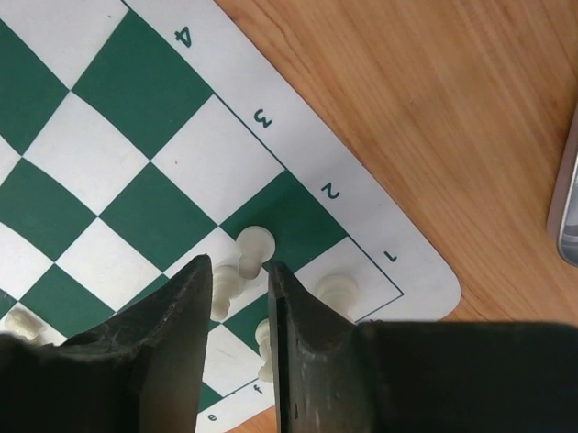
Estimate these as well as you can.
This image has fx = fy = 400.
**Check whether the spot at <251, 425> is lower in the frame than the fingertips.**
Yes

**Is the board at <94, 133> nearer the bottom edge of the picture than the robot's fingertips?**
No

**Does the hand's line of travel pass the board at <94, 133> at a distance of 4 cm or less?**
No

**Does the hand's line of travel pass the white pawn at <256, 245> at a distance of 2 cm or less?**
Yes

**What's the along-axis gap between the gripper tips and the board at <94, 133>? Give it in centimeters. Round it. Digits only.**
4

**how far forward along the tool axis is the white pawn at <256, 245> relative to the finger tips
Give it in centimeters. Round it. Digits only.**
1

